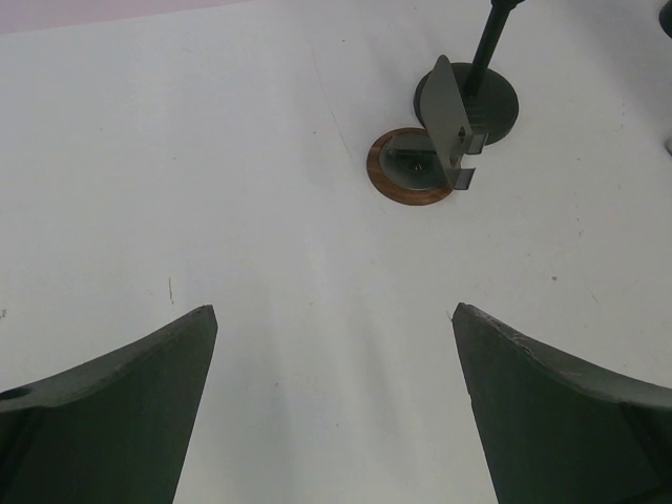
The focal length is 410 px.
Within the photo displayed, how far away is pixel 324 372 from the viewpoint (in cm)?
32.5

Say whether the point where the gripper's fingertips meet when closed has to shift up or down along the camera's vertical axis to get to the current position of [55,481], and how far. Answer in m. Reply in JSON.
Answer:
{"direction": "down", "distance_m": 0.019}

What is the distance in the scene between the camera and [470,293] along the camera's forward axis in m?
0.356

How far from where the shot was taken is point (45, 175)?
0.404 meters

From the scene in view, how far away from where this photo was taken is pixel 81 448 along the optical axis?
0.071 m

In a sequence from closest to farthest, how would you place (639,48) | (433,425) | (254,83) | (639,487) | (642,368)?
(639,487)
(433,425)
(642,368)
(254,83)
(639,48)

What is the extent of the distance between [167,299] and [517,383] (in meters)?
0.316

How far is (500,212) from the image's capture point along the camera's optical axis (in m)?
0.393

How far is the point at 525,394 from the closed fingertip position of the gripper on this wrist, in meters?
0.073

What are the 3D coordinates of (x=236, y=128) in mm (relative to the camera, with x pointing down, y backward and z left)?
(-134, -434, 109)

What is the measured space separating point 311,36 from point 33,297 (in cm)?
41.1

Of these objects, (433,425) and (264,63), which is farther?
(264,63)

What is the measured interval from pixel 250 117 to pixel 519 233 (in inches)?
11.82

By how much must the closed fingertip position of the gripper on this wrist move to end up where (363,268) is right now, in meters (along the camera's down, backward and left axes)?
(-0.006, -0.216, -0.023)

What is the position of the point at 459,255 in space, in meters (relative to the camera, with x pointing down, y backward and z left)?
(0.000, -0.372, -0.109)

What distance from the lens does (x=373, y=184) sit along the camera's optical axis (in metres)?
0.404

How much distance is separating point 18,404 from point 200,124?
419 mm

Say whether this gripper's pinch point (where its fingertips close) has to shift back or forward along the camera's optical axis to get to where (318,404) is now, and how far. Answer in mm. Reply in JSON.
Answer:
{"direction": "forward", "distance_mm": 165}

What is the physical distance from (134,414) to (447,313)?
293 millimetres

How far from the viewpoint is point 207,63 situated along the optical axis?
476mm

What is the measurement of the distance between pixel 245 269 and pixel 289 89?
223mm

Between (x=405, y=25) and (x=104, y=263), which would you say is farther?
(x=405, y=25)

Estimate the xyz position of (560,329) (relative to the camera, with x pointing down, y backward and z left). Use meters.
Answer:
(0.062, -0.343, -0.186)

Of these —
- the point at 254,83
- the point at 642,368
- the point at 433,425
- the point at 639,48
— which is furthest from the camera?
the point at 639,48

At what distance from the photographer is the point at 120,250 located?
36.9 cm

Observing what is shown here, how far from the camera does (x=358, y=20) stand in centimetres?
51.5

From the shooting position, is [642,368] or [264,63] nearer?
[642,368]
